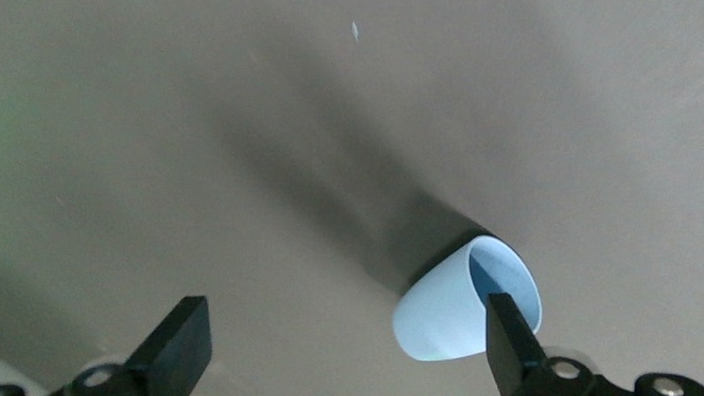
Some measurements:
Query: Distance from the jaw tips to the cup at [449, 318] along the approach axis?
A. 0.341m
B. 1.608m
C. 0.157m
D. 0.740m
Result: C
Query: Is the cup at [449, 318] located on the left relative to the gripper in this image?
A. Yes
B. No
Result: B
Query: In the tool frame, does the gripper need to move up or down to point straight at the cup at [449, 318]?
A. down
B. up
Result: A
